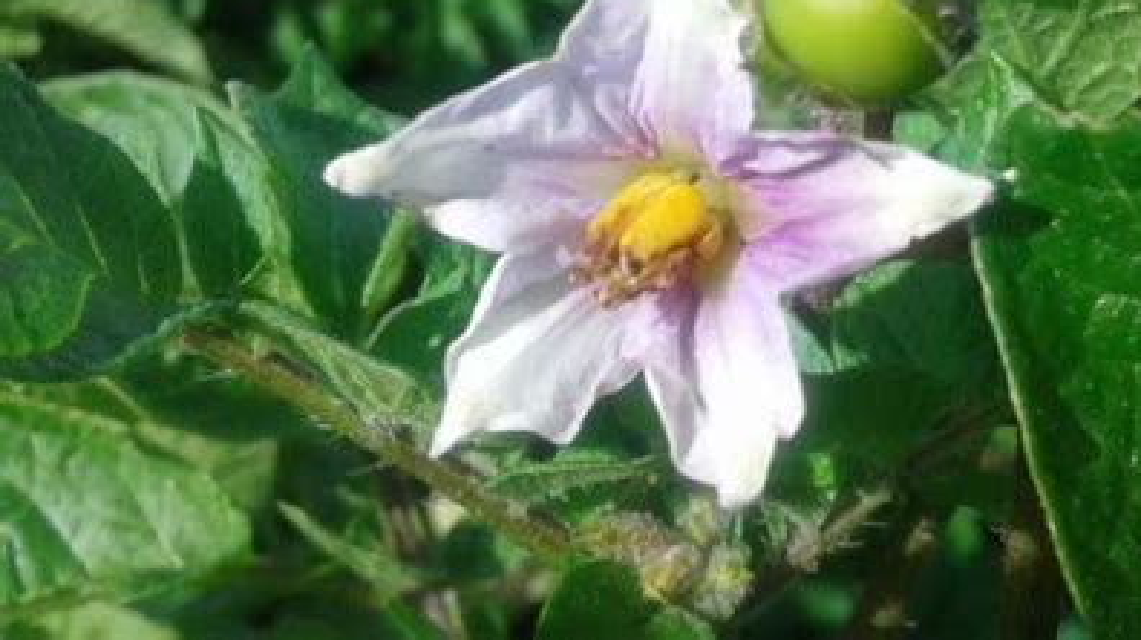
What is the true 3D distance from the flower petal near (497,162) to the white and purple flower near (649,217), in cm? About 1.0 centimeters
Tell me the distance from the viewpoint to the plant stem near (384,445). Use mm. About 224 millimeters
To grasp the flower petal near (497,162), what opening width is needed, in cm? About 0.9 centimeters
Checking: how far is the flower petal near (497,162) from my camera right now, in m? About 0.213 meters
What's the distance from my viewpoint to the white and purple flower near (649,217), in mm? About 217 millimeters
